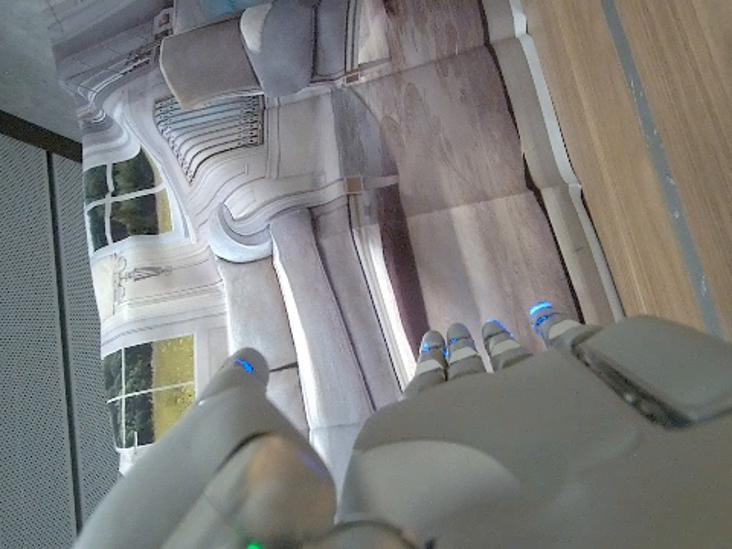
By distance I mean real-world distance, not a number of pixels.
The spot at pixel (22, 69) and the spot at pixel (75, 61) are 61.5 centimeters apart.
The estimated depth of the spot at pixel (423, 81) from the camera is 49.0 centimeters.
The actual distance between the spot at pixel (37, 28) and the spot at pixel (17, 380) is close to 91.9 centimeters.
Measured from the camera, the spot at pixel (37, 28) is 107.4 centimeters away.
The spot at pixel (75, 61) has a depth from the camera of 78.7 centimeters.
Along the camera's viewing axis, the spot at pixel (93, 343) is 130.9 centimeters out.
